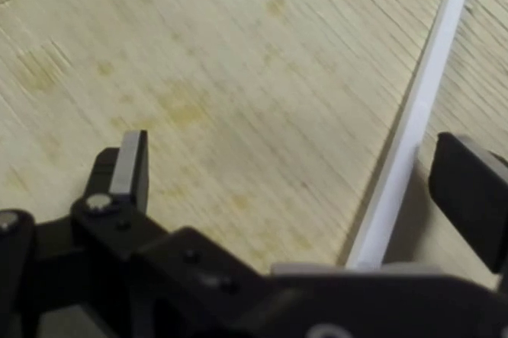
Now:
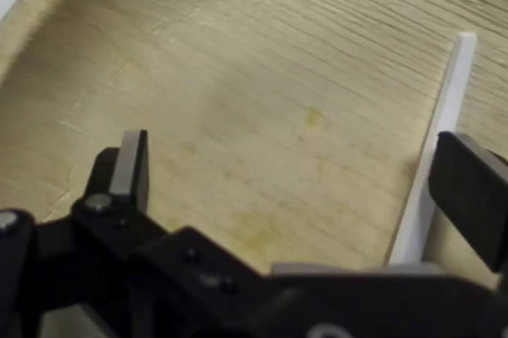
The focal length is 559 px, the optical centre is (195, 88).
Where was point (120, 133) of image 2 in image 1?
out of view
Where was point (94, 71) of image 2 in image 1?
out of view
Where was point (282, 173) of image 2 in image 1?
[227, 51]
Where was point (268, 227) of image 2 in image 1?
[195, 102]
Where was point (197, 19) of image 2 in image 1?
out of view
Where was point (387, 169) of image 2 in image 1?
[329, 80]
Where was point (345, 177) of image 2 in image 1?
[286, 76]
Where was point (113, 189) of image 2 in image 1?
on the gripper
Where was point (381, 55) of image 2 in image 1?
out of view
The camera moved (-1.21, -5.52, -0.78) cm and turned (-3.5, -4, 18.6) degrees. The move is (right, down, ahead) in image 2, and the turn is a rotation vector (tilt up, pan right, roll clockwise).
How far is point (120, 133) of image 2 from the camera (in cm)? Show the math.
Same point in image 1: out of view, so can't triangulate
Depth by eye ≈ 18.3 cm
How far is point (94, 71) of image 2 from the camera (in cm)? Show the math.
Same point in image 1: out of view, so can't triangulate
Depth by eye ≈ 17.7 cm
